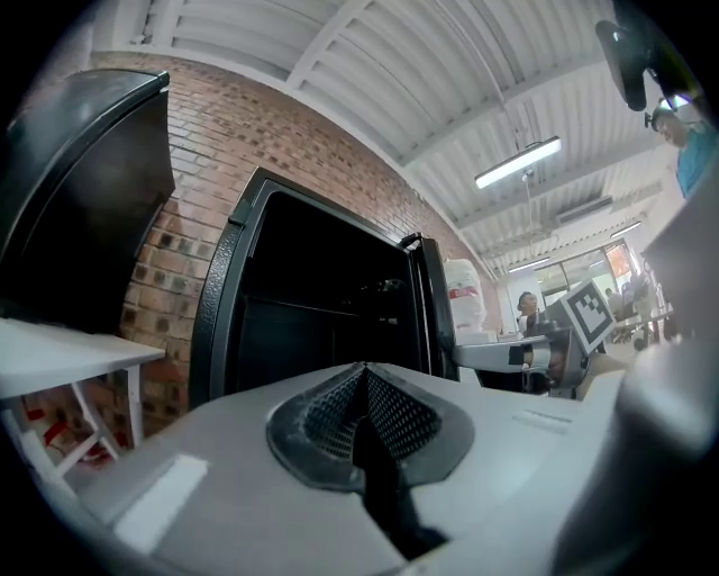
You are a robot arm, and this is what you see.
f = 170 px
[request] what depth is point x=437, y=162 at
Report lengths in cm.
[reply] about 181.7 cm
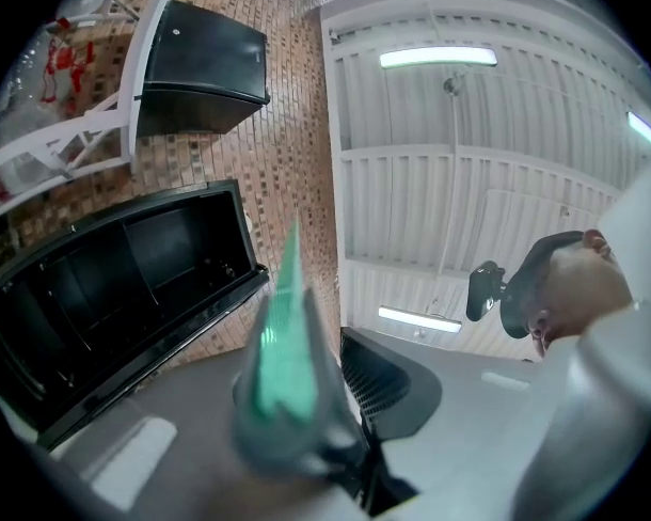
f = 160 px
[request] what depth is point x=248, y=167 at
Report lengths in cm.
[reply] about 84.9 cm
